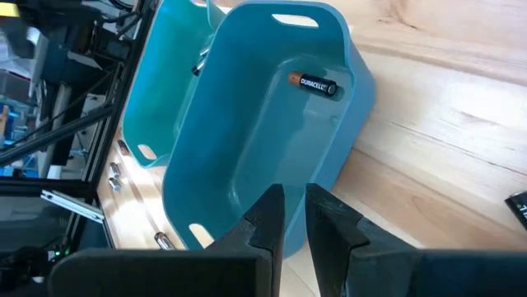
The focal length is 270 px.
Determine the left-right offset of the battery seen at (315, 83) from the fingertips. Answer in a sentence.
That's 0.032 m right.
